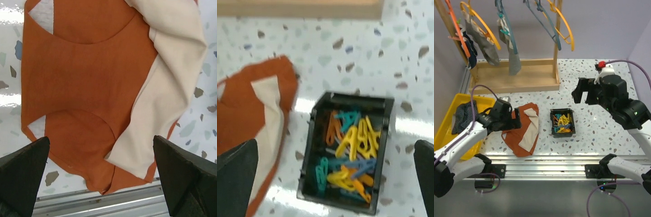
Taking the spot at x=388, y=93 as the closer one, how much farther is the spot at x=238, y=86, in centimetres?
Depth difference is 9.2 centimeters.
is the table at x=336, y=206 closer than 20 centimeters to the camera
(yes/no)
no
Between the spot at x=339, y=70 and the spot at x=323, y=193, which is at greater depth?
Probably the spot at x=339, y=70.
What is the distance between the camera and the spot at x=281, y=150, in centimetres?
Around 51.4 centimeters.
